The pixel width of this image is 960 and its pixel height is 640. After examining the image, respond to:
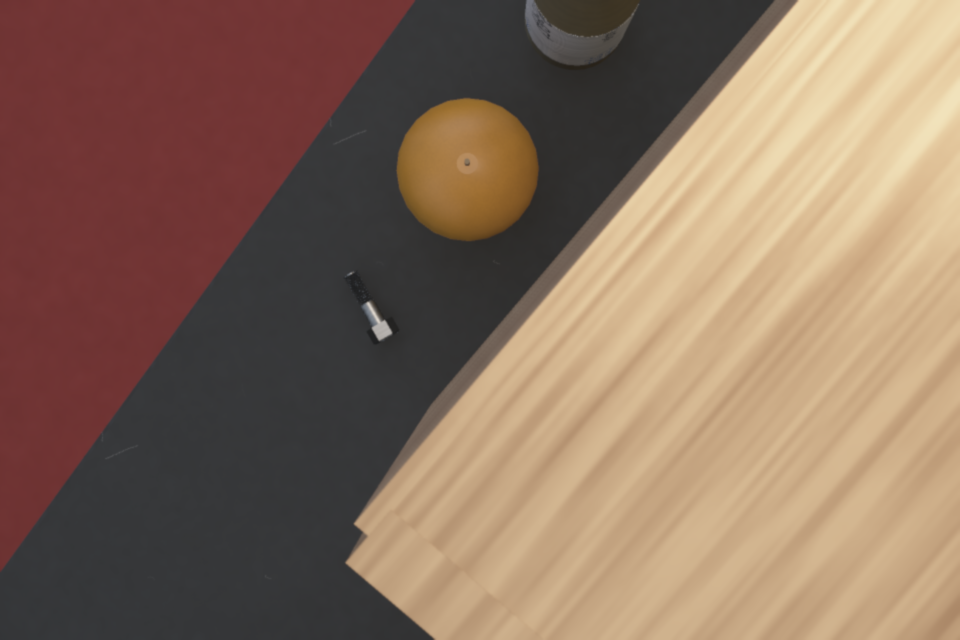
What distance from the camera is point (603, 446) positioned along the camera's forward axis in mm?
307

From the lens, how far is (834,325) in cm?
30.7

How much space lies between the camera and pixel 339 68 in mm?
1663

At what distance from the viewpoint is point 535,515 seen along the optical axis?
30.7cm

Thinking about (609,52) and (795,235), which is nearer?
(795,235)

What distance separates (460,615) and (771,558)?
0.194ft

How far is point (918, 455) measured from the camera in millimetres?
307

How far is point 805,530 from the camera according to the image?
307mm

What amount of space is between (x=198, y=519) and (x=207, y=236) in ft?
2.94

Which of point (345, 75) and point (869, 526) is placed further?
point (345, 75)

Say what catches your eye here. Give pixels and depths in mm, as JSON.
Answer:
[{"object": "bolt", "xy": [371, 311], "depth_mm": 787}]

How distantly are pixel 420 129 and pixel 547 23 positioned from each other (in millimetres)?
79

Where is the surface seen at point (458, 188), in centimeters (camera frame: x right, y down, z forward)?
(-1.0, -5.9, 73.8)

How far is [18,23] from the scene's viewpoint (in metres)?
1.66

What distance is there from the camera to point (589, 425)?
30.7 cm

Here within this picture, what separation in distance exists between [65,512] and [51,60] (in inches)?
38.01

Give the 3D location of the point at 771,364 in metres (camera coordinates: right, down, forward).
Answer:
(0.055, 0.008, 0.307)

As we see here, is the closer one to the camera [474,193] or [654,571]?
[654,571]
